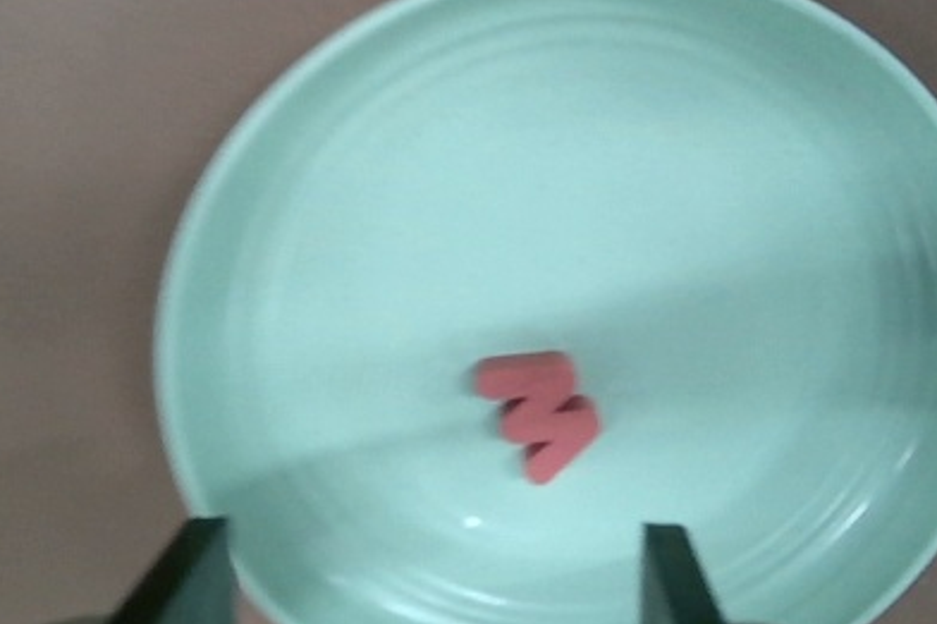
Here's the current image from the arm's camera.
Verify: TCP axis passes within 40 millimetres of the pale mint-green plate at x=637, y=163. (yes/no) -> No.
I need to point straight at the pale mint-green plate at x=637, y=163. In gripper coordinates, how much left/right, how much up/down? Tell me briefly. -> Move the gripper 0.043 metres right and 0.068 metres up.
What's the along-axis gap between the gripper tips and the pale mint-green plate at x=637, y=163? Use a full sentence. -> For the fingertips to be even with the pale mint-green plate at x=637, y=163, the arm must advance 0.063 metres.
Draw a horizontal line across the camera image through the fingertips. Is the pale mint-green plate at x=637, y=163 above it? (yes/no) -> Yes.
